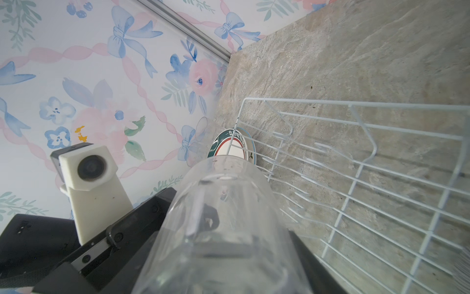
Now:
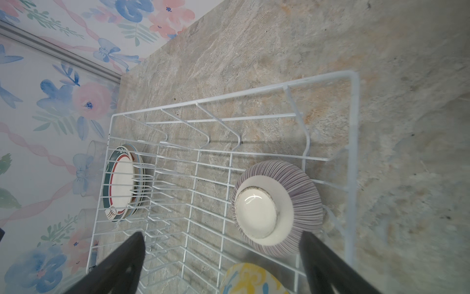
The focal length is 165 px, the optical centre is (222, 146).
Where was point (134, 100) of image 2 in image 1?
[246, 81]
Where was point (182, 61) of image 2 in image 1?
[332, 40]
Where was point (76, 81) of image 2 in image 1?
[194, 57]
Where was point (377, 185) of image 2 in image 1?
out of view
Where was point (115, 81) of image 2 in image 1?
[224, 59]
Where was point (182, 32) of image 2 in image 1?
[338, 0]
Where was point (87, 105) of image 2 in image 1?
[198, 81]
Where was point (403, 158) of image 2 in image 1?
out of view
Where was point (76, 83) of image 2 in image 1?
[194, 59]
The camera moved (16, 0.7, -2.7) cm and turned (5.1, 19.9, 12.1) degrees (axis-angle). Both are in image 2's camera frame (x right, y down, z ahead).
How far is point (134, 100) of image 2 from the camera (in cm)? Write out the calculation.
Match in image 1: (246, 81)
Lens distortion: small
Without the rotation = (246, 81) rotated by (-5.1, -19.9, -12.1) degrees = (176, 99)
Disparity in x = 176 - 134 = 42 px
Pixels from centre = 176 - 222 = -46 px
Depth = (focal length * move right - pixels from centre * move ahead) / disparity = (165 * 16 - (-46) * (-2.7)) / 42 = (2640 - 124.2) / 42 = 2515.8 / 42 = 59.9 cm
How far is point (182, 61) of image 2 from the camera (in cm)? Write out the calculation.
Match in image 1: (332, 40)
Lens distortion: small, but non-square pixels can throw off triangulation
Depth by eye ≈ 44.3 cm
